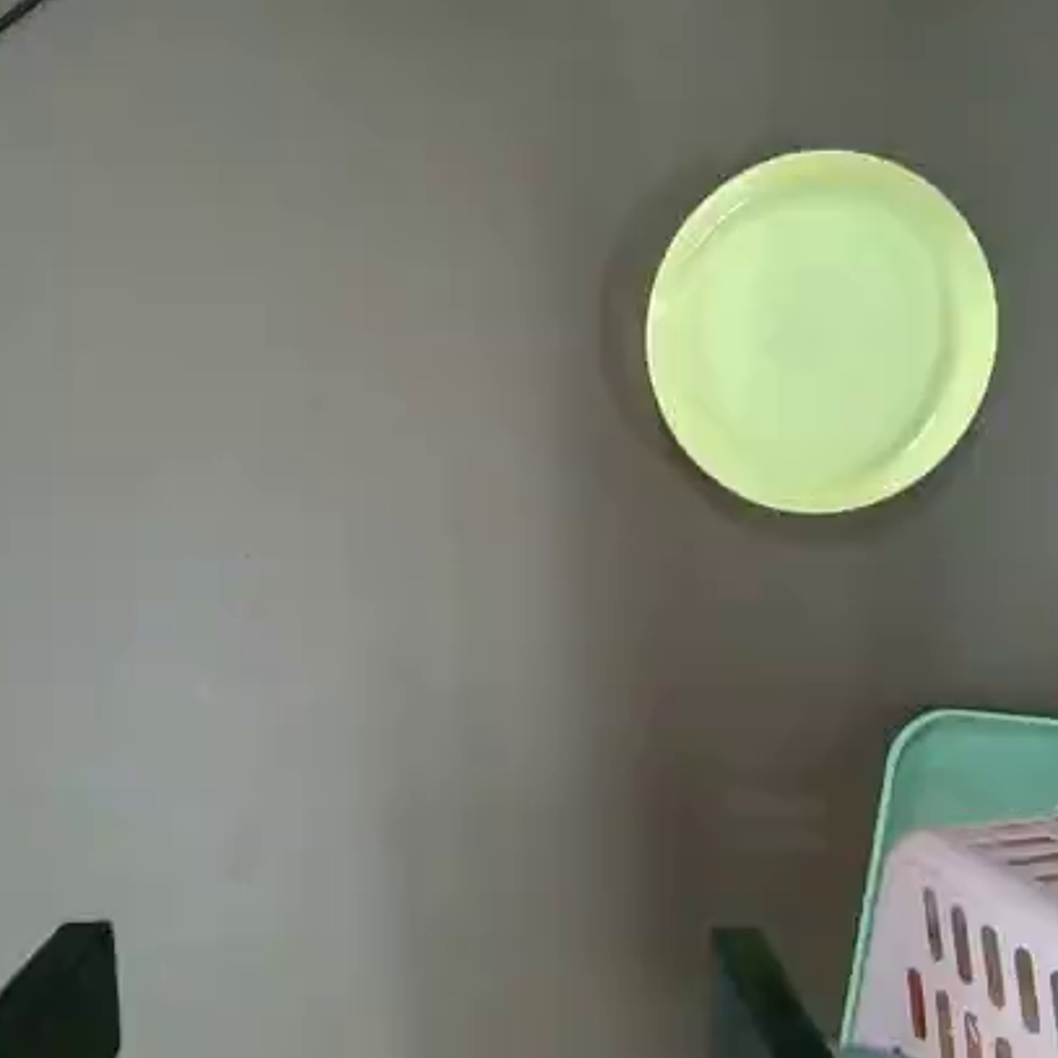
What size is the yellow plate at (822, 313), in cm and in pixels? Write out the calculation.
Physical span ≈ 18.5 cm
Edges: (822, 152), (822, 510)
Span in pixels = 510 − 152 = 358 px
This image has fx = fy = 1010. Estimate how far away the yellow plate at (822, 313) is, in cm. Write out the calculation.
Depth = focal length × physical span ÷ span in pixels = 1010 × 18.5 ÷ 358 = 52.2 cm
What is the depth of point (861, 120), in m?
0.530
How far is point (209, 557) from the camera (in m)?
0.553
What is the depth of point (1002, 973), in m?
0.354
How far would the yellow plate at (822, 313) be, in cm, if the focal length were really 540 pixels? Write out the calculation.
Depth = focal length × physical span ÷ span in pixels = 540 × 18.5 ÷ 358 = 27.9 cm
